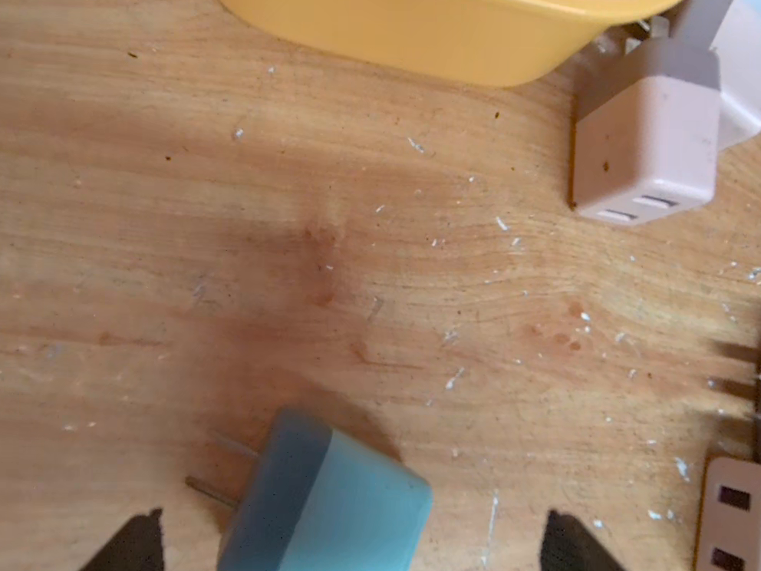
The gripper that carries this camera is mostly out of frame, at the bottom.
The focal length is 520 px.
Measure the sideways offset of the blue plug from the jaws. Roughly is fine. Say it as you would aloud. Left: five millimetres.
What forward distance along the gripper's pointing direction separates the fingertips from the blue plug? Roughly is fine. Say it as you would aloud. Nineteen millimetres.
